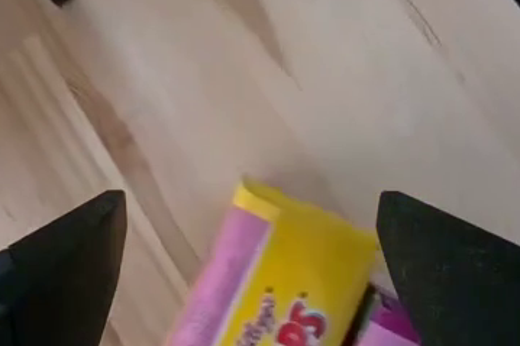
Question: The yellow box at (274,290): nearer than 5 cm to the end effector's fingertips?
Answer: Yes.

